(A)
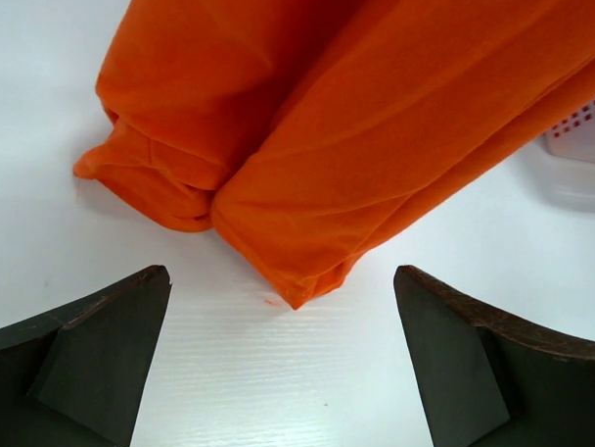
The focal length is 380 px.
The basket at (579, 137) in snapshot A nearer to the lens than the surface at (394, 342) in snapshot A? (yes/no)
no

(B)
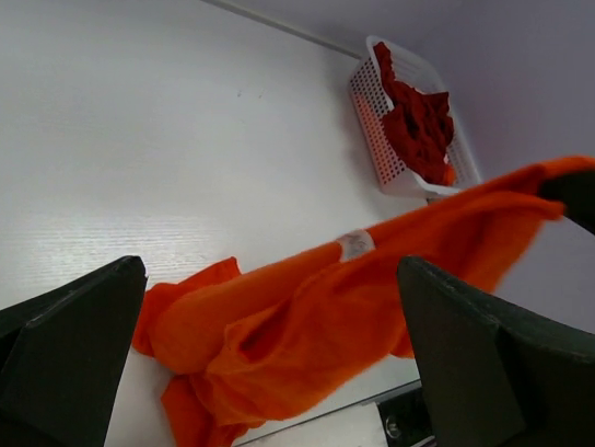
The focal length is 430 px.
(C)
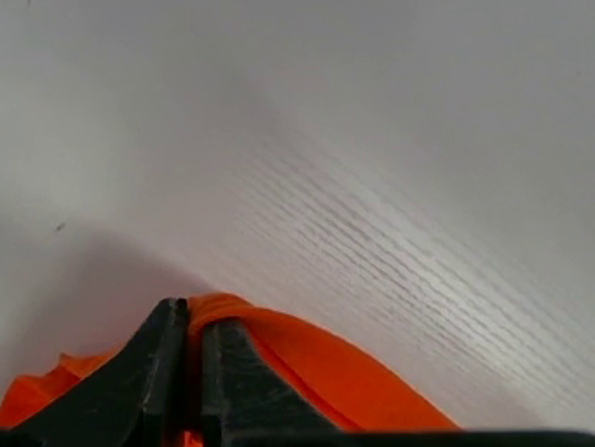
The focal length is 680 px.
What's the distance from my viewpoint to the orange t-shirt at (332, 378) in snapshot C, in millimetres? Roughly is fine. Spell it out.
two hundred forty-seven millimetres

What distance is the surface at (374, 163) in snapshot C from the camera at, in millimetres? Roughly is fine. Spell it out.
two hundred sixty-one millimetres

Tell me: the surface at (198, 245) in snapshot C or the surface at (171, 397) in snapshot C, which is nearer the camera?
the surface at (171, 397) in snapshot C

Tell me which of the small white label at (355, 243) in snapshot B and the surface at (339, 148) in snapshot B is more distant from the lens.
the surface at (339, 148) in snapshot B

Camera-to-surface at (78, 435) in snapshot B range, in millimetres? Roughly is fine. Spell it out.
one hundred two millimetres

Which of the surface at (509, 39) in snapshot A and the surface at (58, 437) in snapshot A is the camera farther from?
the surface at (509, 39) in snapshot A

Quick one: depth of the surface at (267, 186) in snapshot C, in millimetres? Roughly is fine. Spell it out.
two hundred fifty-three millimetres

